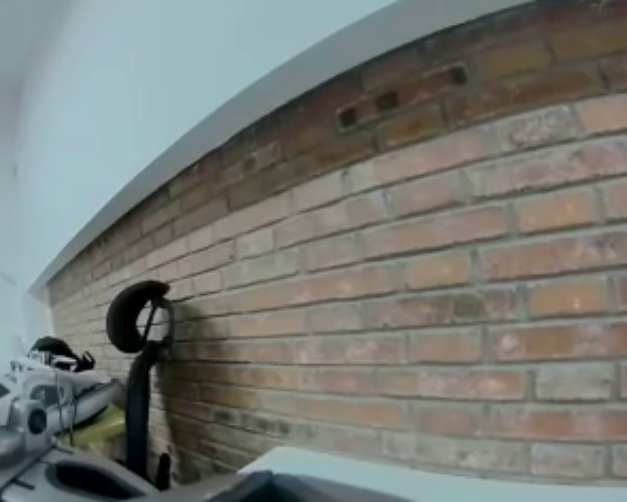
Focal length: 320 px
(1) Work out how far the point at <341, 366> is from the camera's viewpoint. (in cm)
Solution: 54.7 cm
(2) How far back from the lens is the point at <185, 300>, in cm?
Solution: 81.4 cm
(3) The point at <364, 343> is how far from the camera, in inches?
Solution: 20.7 in
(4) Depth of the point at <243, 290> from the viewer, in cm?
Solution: 69.1 cm
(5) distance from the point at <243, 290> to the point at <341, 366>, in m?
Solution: 0.278 m
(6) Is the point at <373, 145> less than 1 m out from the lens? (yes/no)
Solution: Yes
